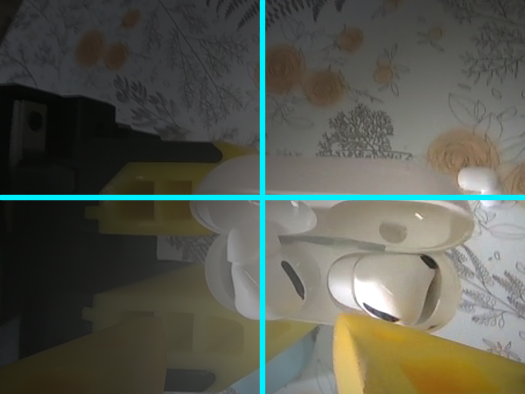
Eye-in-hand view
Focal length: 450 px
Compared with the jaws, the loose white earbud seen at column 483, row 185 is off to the right.
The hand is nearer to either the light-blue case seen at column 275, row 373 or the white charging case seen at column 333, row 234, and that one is the white charging case.
